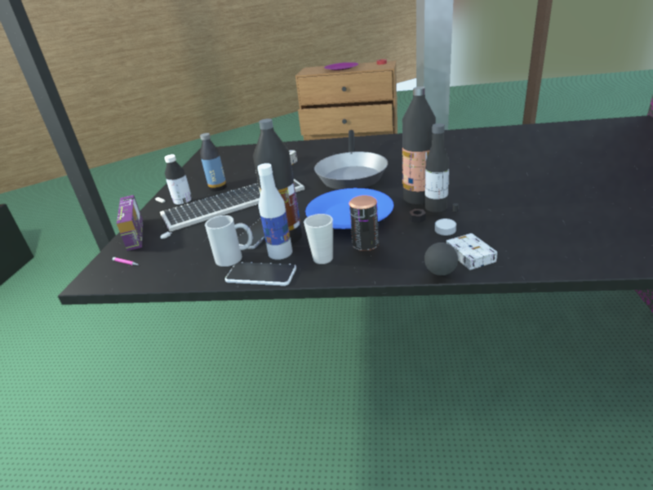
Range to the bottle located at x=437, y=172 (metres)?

1.16

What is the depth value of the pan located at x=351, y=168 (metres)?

1.54

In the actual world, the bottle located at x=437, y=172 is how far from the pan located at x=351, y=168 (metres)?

0.44

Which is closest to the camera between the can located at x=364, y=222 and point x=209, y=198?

can located at x=364, y=222

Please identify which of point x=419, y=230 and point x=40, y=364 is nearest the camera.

point x=419, y=230

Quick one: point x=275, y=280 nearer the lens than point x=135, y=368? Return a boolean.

true

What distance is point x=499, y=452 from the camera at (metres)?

1.31

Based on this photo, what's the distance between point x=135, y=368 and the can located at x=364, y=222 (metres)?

1.24

